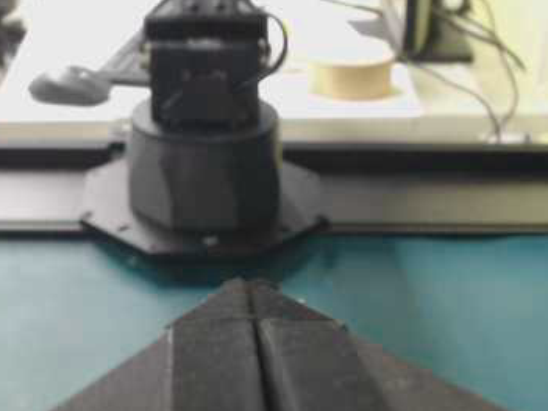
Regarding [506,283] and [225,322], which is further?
[506,283]

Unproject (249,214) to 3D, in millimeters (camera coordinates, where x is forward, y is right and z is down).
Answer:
(653, -16, 6)

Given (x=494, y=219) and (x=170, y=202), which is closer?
(x=170, y=202)

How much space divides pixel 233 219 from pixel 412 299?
125 mm

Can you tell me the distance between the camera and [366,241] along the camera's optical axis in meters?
0.67

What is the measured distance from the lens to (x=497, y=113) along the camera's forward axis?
106.2 centimetres

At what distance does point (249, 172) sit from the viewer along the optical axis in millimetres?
639

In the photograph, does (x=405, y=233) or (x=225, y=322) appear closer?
(x=225, y=322)

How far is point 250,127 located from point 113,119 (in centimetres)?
38.5

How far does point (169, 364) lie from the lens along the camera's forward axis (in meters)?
0.11

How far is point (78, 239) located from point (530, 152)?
1.161ft

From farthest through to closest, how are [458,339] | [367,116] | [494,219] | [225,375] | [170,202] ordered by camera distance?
[367,116] > [494,219] > [170,202] > [458,339] > [225,375]

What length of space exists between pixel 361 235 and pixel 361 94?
0.40m

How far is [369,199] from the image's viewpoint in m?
0.74

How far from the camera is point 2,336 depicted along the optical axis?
0.57 meters

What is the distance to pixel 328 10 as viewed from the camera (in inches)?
51.83

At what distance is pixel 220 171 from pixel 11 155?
0.24m

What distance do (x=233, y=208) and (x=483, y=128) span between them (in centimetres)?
46.8

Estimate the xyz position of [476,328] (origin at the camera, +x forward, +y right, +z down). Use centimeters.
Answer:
(58.1, 11.5, 7.0)

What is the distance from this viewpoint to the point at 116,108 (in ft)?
3.34

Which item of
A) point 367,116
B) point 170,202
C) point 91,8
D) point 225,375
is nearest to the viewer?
point 225,375

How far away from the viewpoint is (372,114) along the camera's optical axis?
1.02m

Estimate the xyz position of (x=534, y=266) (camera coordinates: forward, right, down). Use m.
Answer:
(0.650, 0.164, 0.039)
